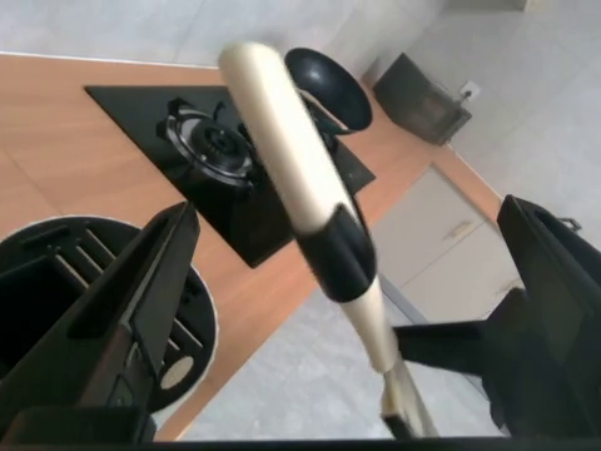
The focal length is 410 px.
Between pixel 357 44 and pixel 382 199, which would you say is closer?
pixel 382 199

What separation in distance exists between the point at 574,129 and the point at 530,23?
0.444m

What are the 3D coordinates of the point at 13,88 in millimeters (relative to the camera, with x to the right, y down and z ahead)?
(-389, -186, 569)

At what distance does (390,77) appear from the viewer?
1562 mm

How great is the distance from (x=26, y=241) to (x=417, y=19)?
1.666 metres

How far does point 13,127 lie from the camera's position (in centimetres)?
53.7

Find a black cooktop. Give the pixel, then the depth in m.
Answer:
(209,163), 0.687 m

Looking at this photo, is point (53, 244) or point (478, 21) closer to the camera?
point (53, 244)

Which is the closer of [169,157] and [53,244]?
[53,244]

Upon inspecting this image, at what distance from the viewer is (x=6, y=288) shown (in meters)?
0.225

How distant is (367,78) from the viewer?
5.297ft

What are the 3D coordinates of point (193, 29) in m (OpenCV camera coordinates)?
(-0.212, -0.390, 0.823)

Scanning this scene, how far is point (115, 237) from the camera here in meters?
0.286

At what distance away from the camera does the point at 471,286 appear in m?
1.800

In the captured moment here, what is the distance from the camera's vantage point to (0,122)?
1.739 ft

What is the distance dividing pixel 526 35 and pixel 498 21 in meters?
0.119

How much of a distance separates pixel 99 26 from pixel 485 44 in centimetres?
148.3

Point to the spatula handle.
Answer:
(296, 163)

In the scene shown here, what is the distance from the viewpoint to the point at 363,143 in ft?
3.964
